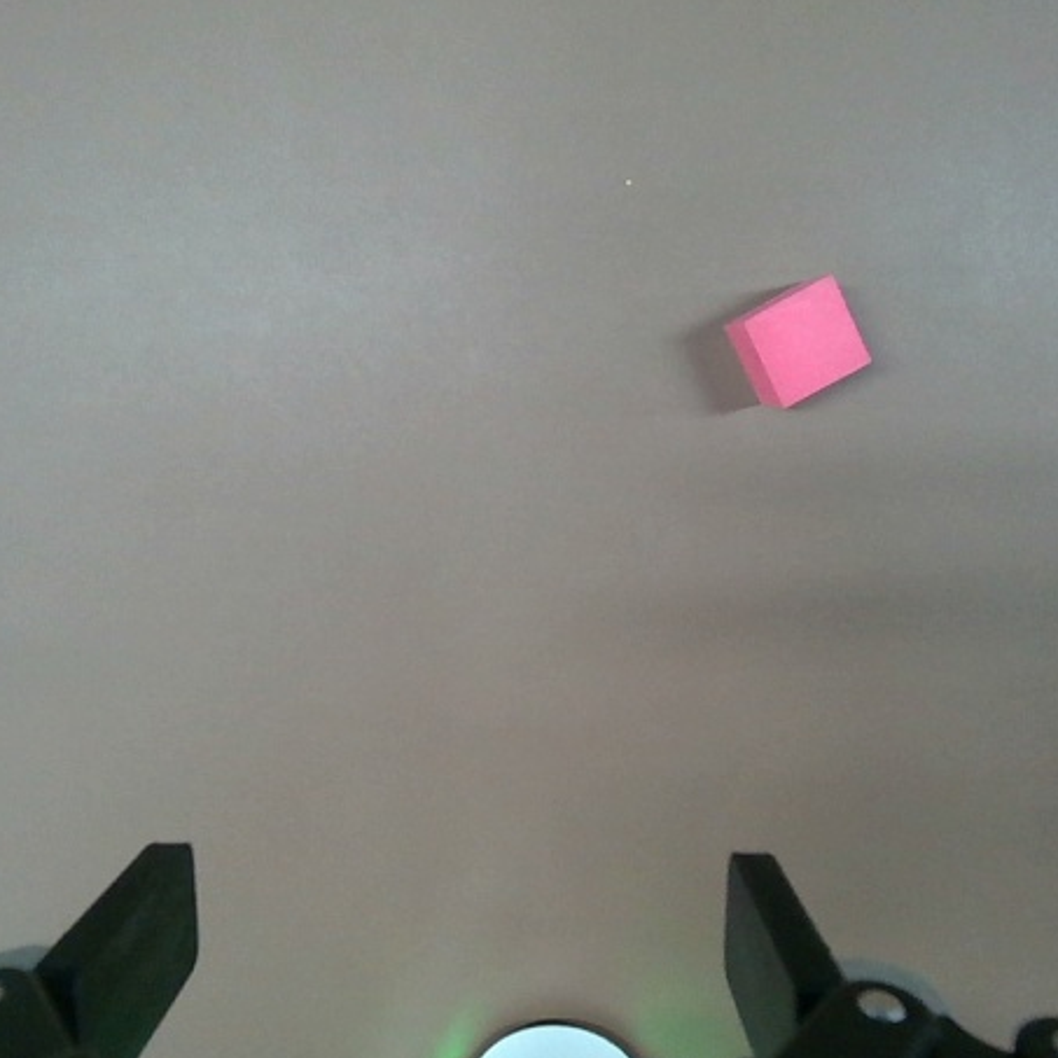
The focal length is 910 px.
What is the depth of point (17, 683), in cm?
67.1
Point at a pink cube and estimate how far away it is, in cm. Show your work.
Pixel: (799, 342)
Opposite edges: (745, 370), (851, 316)
Size in the image = √((851 - 745)² + (370 - 316)²) = 119 px
Actual size ≈ 6.9 cm
Distance = focal length · actual size / size in the image = 910 · 6.9 / 119 = 52.8 cm
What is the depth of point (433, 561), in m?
0.641
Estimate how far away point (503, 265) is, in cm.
59.5
